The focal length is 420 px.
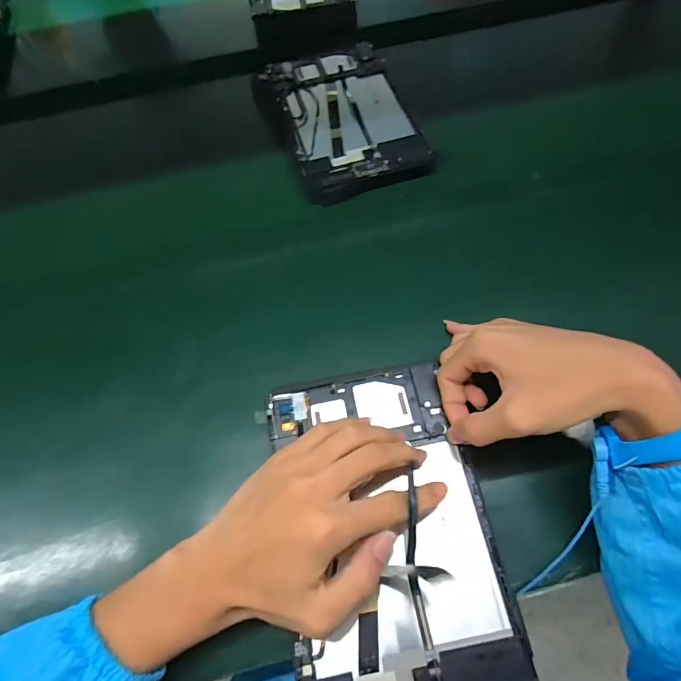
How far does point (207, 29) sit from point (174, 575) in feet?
4.554

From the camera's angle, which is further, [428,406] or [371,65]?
[371,65]

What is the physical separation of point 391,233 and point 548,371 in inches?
12.46

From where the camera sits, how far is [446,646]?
0.898ft

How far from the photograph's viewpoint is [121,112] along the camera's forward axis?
678 mm

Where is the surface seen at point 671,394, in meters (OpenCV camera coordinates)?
(0.195, 0.032, 0.246)

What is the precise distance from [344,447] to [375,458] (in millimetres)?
24

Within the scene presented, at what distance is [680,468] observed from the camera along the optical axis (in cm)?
24.5

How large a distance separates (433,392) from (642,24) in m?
1.220

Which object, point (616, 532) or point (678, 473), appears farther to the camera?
point (616, 532)

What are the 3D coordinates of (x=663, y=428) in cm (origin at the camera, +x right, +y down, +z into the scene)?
(19.4, 5.3, 25.1)

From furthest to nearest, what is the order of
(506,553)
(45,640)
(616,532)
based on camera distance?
(506,553), (616,532), (45,640)

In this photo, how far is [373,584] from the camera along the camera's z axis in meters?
0.255

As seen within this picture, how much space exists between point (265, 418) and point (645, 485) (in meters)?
0.267

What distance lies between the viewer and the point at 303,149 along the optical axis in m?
0.490

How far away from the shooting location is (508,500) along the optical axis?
0.328m

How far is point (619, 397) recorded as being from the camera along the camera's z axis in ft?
0.820

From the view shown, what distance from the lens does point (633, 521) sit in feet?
0.890

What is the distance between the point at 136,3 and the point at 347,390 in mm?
1223

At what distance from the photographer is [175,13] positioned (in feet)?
3.621

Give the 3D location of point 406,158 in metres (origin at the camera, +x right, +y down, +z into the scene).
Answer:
(0.075, -0.207, 0.475)

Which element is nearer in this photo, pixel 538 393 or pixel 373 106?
pixel 538 393

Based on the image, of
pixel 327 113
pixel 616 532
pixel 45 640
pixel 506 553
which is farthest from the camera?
pixel 327 113
